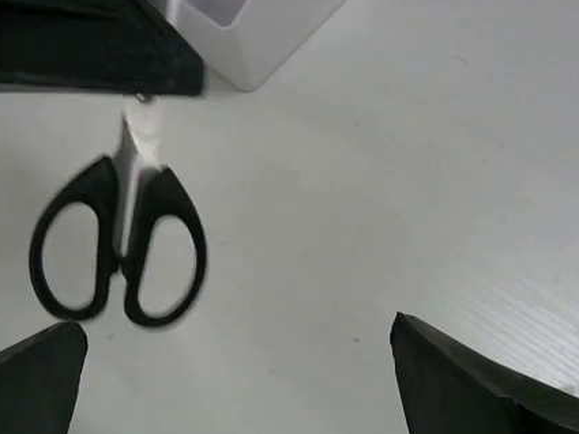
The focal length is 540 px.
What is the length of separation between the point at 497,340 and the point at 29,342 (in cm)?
28.0

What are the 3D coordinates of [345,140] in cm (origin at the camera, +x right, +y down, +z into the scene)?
(3.9, -5.3, 38.8)

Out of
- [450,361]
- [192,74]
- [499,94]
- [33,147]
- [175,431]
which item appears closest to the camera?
[450,361]

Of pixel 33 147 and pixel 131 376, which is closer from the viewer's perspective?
pixel 131 376

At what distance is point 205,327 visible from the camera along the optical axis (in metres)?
0.348

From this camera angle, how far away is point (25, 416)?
0.105 metres

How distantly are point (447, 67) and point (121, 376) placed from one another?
31.3 cm

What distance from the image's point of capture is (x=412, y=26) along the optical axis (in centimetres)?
41.8

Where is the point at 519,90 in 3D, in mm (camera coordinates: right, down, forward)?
(157, -86, 386)

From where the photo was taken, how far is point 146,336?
1.150ft

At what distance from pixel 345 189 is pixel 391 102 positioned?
0.075 m

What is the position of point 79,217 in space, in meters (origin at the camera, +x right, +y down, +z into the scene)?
(-0.156, 0.000, 0.392)

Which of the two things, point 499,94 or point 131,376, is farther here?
point 499,94

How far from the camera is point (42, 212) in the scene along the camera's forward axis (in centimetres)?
36.6

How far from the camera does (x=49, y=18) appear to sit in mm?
159

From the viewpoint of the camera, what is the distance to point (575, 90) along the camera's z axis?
0.381 meters

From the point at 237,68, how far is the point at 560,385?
0.952ft

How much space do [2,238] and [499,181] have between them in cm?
35.8

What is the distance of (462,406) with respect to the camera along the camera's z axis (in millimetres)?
98

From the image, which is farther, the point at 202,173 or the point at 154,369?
the point at 202,173

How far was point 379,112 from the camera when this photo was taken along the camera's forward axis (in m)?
0.394

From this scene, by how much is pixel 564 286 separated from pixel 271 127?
22.0 centimetres

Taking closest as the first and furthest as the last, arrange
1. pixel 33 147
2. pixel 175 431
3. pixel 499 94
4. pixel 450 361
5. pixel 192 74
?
pixel 450 361, pixel 192 74, pixel 175 431, pixel 499 94, pixel 33 147
